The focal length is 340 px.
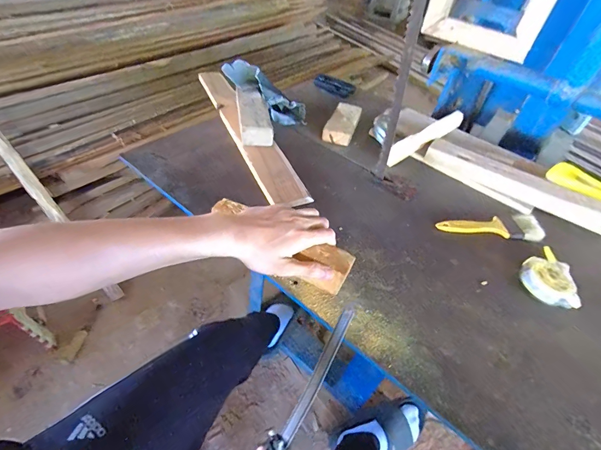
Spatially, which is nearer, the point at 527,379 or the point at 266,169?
the point at 527,379

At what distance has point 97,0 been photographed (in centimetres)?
136.3

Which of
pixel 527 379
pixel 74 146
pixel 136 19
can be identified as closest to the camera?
pixel 527 379

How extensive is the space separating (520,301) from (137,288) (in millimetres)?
1185

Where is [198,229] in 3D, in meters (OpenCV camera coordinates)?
(-0.117, 0.005, 0.379)

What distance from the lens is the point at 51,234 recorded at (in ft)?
1.040

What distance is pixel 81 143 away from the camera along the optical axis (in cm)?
126.4

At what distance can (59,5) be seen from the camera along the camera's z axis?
4.113ft

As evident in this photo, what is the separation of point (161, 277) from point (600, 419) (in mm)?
1210

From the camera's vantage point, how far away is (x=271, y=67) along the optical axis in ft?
6.316

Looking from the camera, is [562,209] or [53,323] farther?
[53,323]

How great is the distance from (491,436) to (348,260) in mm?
231

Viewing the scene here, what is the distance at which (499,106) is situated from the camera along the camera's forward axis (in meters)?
0.960

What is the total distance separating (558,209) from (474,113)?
1.655 feet

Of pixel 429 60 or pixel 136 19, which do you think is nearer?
pixel 429 60

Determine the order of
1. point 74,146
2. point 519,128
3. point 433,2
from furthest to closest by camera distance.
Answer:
point 74,146 > point 519,128 > point 433,2

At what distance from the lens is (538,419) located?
1.228ft

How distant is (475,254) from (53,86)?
152.1cm

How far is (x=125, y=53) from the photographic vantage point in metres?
1.381

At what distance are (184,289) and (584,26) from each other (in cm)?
132.5

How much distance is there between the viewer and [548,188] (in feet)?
2.055

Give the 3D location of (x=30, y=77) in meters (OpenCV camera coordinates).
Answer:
(-1.005, -0.547, 1.205)

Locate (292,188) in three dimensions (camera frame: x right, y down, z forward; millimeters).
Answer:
(-14, -62, 573)
